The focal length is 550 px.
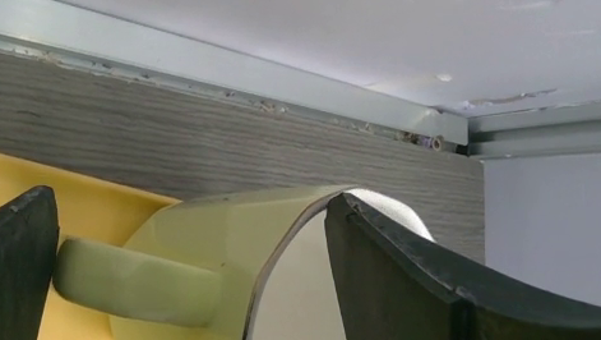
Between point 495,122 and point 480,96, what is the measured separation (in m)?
0.064

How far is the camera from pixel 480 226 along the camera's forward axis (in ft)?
1.396

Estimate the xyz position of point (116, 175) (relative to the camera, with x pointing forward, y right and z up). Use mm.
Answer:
(227, -79, -3)

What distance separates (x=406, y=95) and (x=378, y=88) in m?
0.025

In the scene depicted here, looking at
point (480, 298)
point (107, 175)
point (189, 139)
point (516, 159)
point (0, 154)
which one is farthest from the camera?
point (516, 159)

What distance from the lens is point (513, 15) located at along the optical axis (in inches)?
9.77

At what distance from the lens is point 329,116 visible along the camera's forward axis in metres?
0.344

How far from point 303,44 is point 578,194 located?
23.9 centimetres

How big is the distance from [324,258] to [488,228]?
322 mm

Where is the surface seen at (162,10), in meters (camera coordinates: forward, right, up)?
(0.240, -0.062, 0.072)

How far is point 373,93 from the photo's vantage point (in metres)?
0.371

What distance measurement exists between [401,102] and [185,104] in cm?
18.4

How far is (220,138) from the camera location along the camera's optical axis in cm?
26.7

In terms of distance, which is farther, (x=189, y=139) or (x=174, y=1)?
(x=189, y=139)

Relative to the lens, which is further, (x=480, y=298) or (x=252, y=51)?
(x=252, y=51)

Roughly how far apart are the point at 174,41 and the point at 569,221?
0.302 m

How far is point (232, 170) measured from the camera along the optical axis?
0.271 metres

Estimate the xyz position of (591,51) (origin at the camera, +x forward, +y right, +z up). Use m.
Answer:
(0.293, 0.139, 0.058)

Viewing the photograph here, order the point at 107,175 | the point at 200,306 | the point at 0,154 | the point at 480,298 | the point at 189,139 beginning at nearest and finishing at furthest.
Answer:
the point at 480,298 → the point at 200,306 → the point at 0,154 → the point at 107,175 → the point at 189,139

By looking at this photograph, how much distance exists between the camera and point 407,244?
108 millimetres

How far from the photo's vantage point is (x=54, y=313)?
20.6 centimetres

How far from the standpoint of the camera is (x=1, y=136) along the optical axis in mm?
194

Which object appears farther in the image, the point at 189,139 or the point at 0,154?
the point at 189,139
